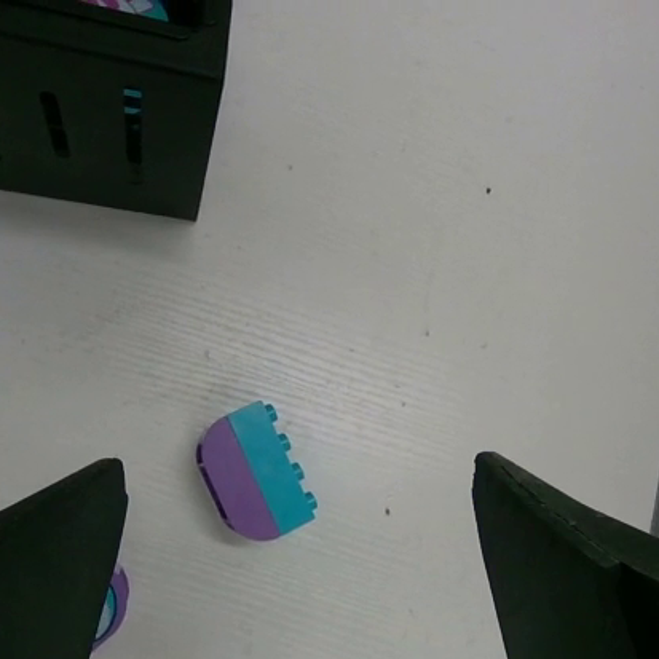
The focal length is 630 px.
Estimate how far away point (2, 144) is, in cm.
27.2
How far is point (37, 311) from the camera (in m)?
0.314
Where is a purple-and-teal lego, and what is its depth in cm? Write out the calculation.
Location: (256, 485)
Edge pixels: (226, 416), (281, 535)
Apparent size = sqrt((281 - 226)^2 + (535 - 416)^2) = 131 px
Actual size: about 6.2 cm
Distance = focal length * actual size / apparent size = 630 * 6.2 / 131 = 29.8 cm
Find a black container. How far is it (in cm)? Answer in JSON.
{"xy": [67, 99], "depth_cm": 23.6}
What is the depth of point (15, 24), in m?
0.204
